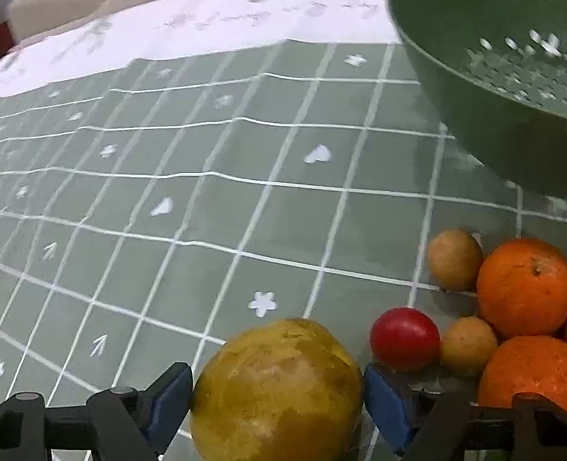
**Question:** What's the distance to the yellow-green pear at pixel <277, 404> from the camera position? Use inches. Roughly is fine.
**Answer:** 5 inches

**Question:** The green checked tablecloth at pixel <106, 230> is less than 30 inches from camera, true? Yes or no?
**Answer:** yes

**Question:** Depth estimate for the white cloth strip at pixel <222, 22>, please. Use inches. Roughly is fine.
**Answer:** 16 inches

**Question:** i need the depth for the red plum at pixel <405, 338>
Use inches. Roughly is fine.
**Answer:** 6 inches

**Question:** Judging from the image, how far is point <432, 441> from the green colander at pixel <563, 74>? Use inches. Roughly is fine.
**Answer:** 11 inches

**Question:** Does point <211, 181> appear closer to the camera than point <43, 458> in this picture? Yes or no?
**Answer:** no

